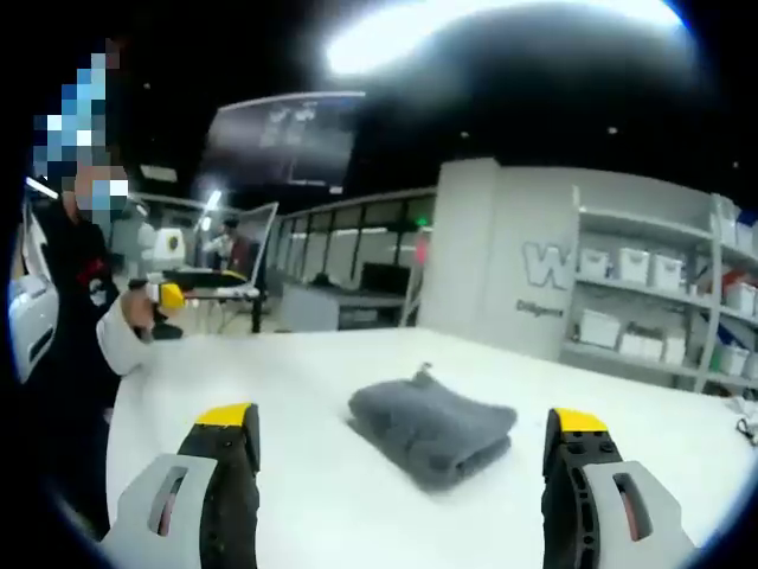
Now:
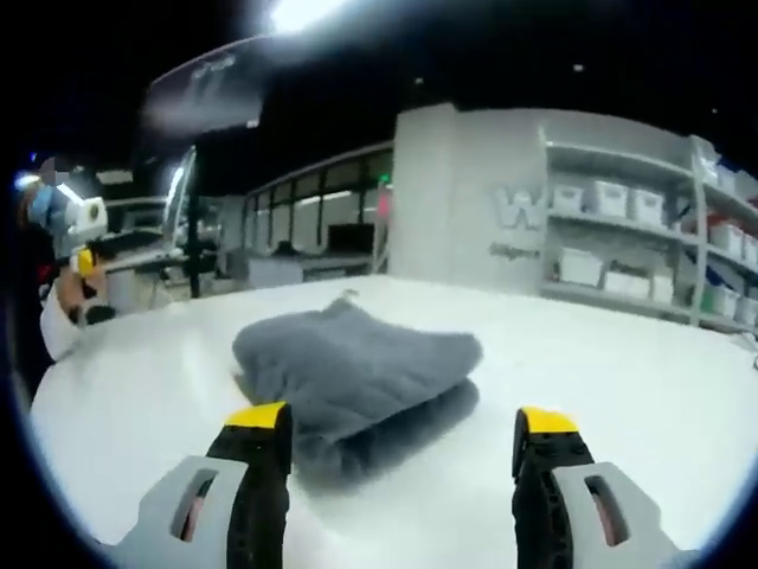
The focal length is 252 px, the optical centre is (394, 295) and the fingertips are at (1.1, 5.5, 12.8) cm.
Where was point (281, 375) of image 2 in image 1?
[410, 429]
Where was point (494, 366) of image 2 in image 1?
[523, 426]
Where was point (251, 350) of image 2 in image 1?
[375, 410]
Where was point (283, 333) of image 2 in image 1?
[400, 399]
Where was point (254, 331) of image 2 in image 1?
[370, 394]
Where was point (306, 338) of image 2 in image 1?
[421, 407]
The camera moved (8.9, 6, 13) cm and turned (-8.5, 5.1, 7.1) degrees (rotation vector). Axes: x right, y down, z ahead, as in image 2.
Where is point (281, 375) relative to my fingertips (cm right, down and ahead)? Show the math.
Same point in image 1: (410, 429)
Lens distortion: too large to triangulate
Depth ≈ 15.4 cm
Right of the camera ≈ -7.8 cm
Down from the camera ≈ 5.5 cm
From the fingertips = (right, down, depth) − fingertips = (-7.8, 5.5, 15.4) − (1.1, 5.5, 12.8) = (-8.9, 0.0, 2.6) cm
Between the fingers? no
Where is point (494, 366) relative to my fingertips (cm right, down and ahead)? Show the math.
Same point in image 1: (523, 426)
Lens distortion: too large to triangulate
Depth ≈ 28.9 cm
Right of the camera ≈ 12.4 cm
Down from the camera ≈ 8.9 cm
From the fingertips = (right, down, depth) − fingertips = (12.4, 8.9, 28.9) − (1.1, 5.5, 12.8) = (11.3, 3.4, 16.1) cm
Between the fingers? no
